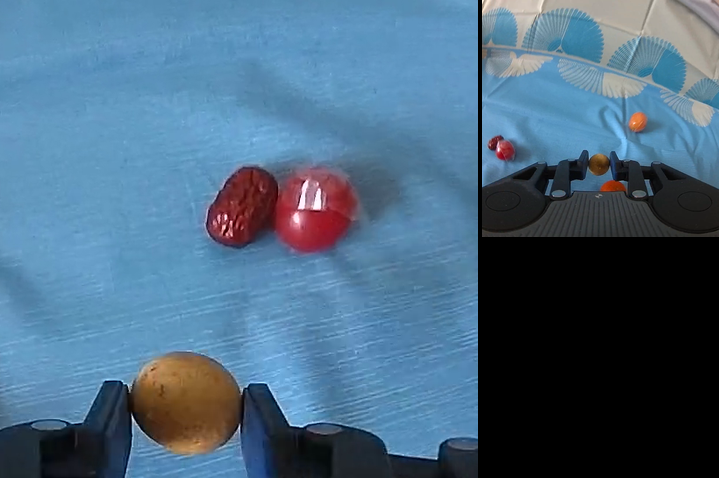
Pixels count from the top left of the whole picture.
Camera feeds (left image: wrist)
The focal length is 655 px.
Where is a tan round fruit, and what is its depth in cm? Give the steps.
Position in the image: (188, 402)
Edge pixels: (183, 353), (188, 454)
Span in the image = √((188 − 183)² + (454 − 353)²) = 101 px
Real span ≈ 2.3 cm
Depth = focal length × real span ÷ span in the image = 655 × 2.3 ÷ 101 = 14.9 cm
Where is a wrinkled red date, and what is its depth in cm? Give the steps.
Position in the image: (241, 208)
Edge pixels: (222, 245), (269, 171)
Span in the image = √((269 − 222)² + (245 − 171)²) = 88 px
Real span ≈ 3.3 cm
Depth = focal length × real span ÷ span in the image = 655 × 3.3 ÷ 88 = 24.6 cm
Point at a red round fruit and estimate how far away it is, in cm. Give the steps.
Position in the image: (315, 212)
Edge pixels: (298, 250), (331, 171)
Span in the image = √((331 − 298)² + (250 − 171)²) = 86 px
Real span ≈ 3.2 cm
Depth = focal length × real span ÷ span in the image = 655 × 3.2 ÷ 86 = 24.4 cm
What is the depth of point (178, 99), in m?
0.28
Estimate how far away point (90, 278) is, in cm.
24.0
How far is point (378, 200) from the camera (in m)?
0.26
